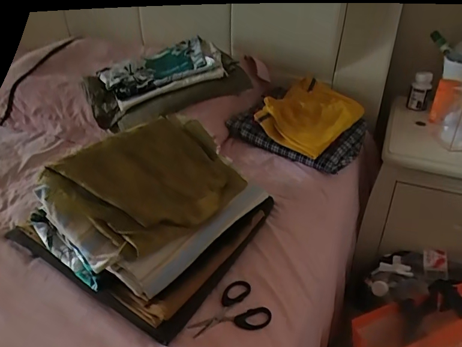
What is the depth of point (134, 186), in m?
0.544
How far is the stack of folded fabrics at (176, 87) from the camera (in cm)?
84.3
